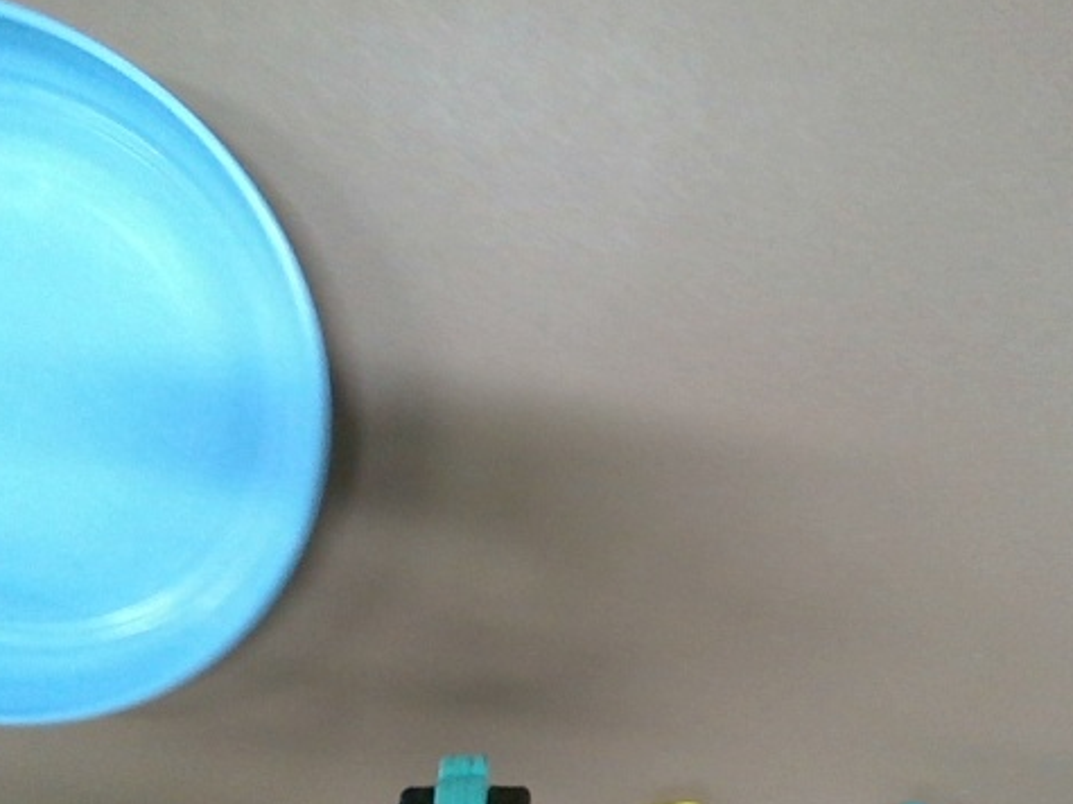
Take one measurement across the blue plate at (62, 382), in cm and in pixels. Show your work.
True size ≈ 19.0 cm
Edges: (58, 23), (58, 719)
Apparent size = 719 - 23 = 696 px
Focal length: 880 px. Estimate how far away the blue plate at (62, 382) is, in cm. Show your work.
Depth = focal length · true size / apparent size = 880 · 19.0 / 696 = 24.0 cm
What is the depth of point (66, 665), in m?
0.27
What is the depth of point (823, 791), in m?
0.30
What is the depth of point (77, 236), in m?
0.25
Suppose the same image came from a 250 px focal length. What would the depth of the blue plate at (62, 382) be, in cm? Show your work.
Depth = focal length · true size / apparent size = 250 · 19.0 / 696 = 6.8 cm
